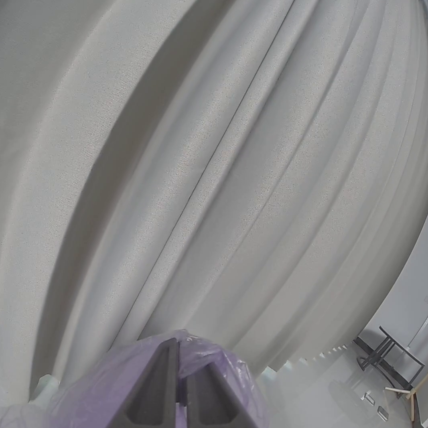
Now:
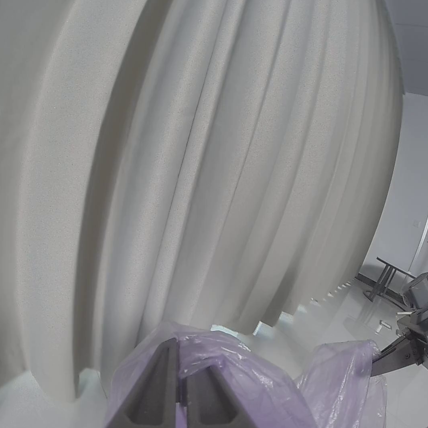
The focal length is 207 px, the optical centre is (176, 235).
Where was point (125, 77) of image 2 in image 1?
[146, 98]
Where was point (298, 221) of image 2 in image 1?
[305, 283]
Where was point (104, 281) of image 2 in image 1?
[79, 306]
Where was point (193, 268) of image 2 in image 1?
[173, 316]
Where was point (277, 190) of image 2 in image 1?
[290, 248]
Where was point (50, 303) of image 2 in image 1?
[20, 314]
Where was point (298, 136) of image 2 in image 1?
[327, 195]
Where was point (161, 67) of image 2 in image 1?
[186, 95]
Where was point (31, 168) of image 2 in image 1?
[26, 178]
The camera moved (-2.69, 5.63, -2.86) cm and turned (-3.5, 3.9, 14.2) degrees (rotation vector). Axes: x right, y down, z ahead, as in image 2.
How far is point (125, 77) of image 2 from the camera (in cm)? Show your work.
Same point in image 1: (146, 98)
Lens distortion: too large to triangulate
Depth by eye ≈ 26.4 cm
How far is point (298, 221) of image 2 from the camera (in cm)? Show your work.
Same point in image 1: (305, 283)
Lens distortion: too large to triangulate
Depth by eye ≈ 56.8 cm
